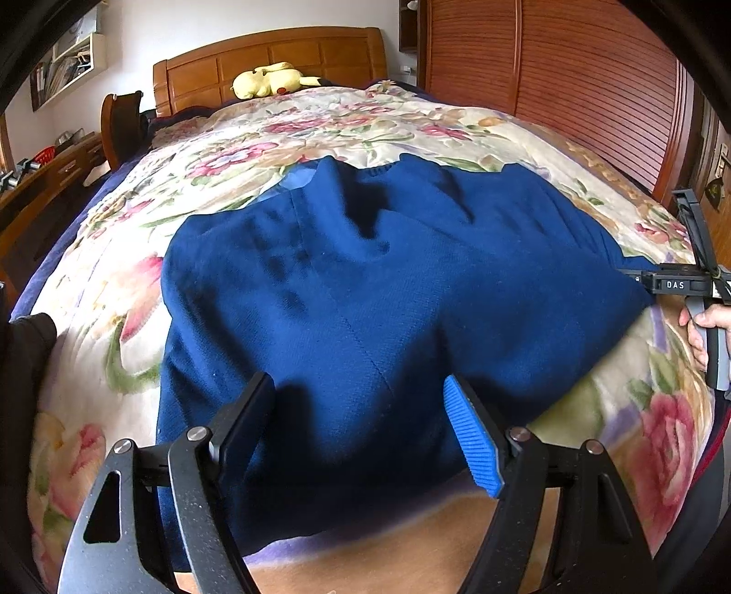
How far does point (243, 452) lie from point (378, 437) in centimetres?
5.1

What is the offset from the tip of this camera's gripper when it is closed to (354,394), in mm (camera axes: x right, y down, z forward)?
(-1, -1, -24)

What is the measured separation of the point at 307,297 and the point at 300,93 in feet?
4.564

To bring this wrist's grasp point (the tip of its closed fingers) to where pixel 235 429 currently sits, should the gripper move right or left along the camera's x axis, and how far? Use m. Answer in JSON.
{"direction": "left", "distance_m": 0.037}

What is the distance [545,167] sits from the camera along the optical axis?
1.481 feet

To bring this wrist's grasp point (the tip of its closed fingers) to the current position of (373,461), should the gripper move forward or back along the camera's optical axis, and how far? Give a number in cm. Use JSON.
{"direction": "back", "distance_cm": 3.2}

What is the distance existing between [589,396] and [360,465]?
0.147 meters

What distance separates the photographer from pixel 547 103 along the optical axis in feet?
2.004

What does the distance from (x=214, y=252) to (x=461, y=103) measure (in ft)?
4.464

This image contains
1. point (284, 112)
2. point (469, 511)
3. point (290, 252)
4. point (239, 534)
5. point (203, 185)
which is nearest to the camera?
point (239, 534)

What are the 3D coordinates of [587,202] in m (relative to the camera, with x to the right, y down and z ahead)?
(0.407, -0.185, 0.350)

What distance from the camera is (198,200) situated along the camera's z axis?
35.1cm

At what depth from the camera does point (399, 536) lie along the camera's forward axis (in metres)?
0.092

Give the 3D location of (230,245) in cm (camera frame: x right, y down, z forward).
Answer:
(-9.9, -4.7, 19.9)

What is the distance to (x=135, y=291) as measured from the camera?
0.216 meters

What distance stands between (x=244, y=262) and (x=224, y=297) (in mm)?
34

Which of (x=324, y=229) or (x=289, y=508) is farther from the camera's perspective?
(x=324, y=229)

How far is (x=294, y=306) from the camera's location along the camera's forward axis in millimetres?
155

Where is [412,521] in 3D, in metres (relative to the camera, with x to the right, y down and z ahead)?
(0.024, 0.095, 0.097)

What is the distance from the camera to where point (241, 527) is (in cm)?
7.6

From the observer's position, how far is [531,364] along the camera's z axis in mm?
118

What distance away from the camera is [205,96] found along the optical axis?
1.039m

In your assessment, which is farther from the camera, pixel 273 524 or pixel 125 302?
pixel 125 302

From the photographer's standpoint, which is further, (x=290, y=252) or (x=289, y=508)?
(x=290, y=252)

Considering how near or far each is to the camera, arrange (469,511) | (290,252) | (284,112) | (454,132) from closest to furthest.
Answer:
(469,511)
(290,252)
(454,132)
(284,112)

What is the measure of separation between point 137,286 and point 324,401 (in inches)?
9.68

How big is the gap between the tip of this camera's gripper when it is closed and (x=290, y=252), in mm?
111
